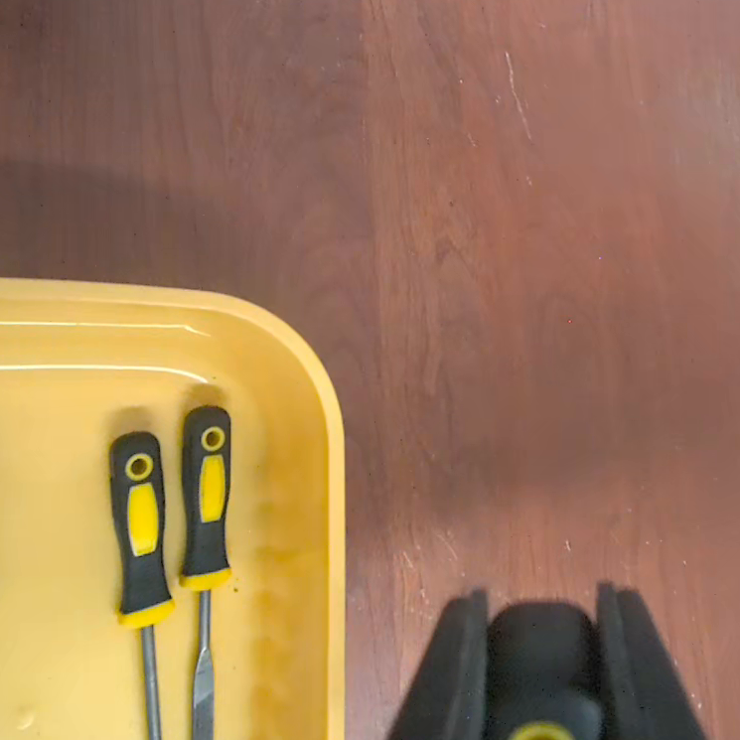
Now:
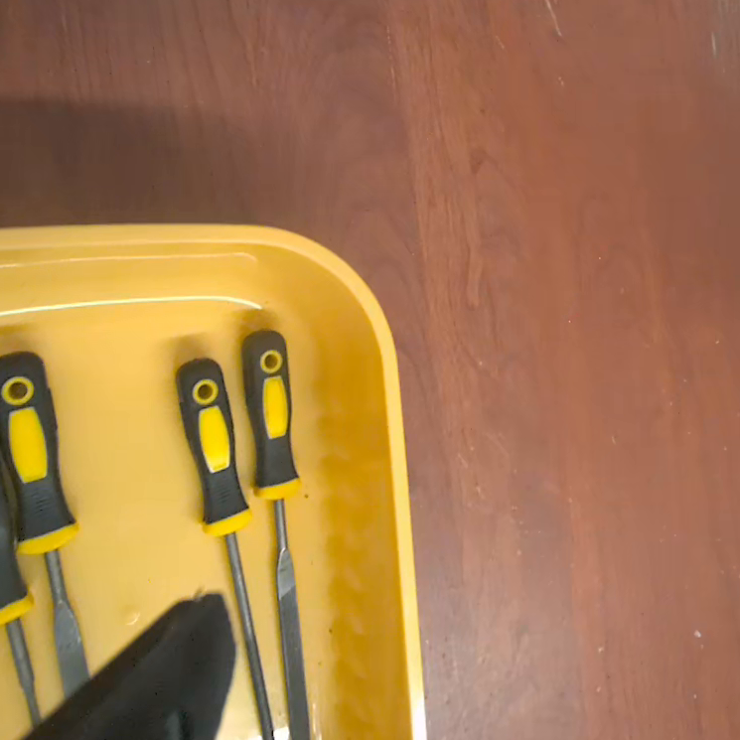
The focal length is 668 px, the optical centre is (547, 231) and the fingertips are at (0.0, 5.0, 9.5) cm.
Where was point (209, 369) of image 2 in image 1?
[147, 444]
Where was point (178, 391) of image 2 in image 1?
[110, 465]
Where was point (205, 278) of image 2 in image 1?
[154, 348]
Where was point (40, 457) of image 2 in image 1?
out of view
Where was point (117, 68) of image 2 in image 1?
[92, 136]
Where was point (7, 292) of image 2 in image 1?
out of view
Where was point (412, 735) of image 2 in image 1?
out of view
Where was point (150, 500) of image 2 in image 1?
[64, 582]
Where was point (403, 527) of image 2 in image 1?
[336, 629]
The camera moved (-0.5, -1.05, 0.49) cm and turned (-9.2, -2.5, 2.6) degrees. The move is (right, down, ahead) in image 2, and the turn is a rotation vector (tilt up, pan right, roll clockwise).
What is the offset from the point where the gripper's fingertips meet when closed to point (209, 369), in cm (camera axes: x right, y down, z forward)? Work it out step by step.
Match in image 1: (147, 444)
Lens distortion: small, but non-square pixels can throw off triangulation
Depth by eye ≈ 25.3 cm
Right of the camera ≈ -12.8 cm
Down from the camera ≈ 4.9 cm
Offset = (right, down, depth) - fingertips = (-12.8, 4.9, 25.3) - (0.0, 5.0, 9.5) = (-12.8, -0.1, 15.8) cm
Is that point where the fingertips would close? no
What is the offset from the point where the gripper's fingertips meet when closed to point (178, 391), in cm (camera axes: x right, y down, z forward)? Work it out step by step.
Match in image 1: (110, 465)
Lens distortion: small, but non-square pixels can throw off triangulation
Depth by eye ≈ 25.2 cm
Right of the camera ≈ -14.0 cm
Down from the camera ≈ 5.7 cm
Offset = (right, down, depth) - fingertips = (-14.0, 5.7, 25.2) - (0.0, 5.0, 9.5) = (-14.0, 0.7, 15.7) cm
Is that point where the fingertips would close? no
